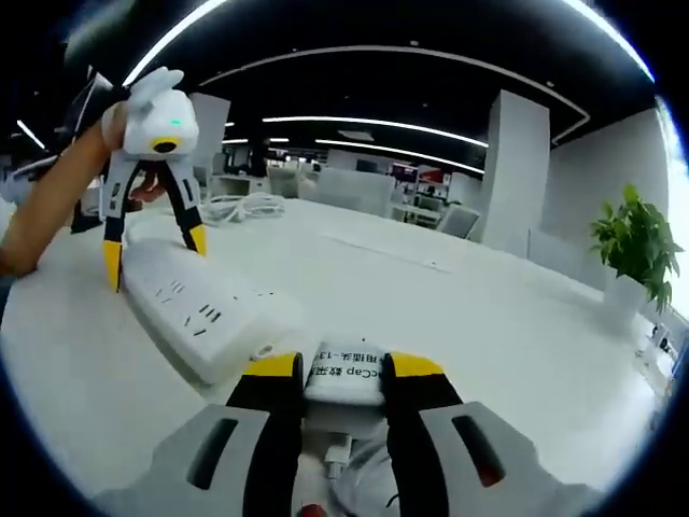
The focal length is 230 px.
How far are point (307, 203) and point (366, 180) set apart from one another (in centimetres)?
35.5

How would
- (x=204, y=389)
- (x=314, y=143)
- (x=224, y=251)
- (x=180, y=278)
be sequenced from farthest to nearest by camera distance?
(x=314, y=143) → (x=224, y=251) → (x=180, y=278) → (x=204, y=389)

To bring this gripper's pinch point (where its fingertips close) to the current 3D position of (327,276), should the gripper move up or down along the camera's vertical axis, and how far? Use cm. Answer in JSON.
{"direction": "up", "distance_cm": 3.4}

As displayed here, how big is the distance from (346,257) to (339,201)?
3.015 feet

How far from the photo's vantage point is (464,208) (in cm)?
142.3

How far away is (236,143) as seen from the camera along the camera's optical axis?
14.978ft

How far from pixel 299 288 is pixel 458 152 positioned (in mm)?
5036

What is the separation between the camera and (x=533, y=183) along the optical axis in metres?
1.731

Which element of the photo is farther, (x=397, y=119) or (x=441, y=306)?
(x=397, y=119)

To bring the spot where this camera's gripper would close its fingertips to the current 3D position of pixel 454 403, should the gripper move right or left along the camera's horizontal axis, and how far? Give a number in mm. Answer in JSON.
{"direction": "right", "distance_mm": 27}

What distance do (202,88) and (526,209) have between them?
605.6 centimetres

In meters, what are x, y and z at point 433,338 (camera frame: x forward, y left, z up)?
(0.182, -0.079, -0.071)

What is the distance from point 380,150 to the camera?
4.605 metres

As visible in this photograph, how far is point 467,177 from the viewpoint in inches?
165.21

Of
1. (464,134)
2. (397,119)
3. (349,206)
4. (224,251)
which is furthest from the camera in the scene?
(397,119)

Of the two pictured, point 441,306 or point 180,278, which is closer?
point 180,278

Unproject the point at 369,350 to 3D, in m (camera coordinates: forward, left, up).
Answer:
(0.102, -0.012, -0.044)

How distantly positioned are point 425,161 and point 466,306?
16.309ft

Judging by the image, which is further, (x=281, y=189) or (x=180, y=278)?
(x=281, y=189)

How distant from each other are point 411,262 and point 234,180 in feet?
11.556

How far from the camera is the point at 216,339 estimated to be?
103mm

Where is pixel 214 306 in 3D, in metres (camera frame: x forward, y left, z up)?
(0.123, 0.080, -0.029)

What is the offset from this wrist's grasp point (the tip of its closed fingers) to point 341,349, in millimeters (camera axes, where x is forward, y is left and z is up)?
(-29, 12, 14)

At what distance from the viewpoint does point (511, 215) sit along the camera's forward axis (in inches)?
76.58

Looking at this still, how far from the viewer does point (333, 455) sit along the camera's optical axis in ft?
0.241

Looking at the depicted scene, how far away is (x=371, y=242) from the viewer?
0.480m

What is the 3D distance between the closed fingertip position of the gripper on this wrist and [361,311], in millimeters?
84
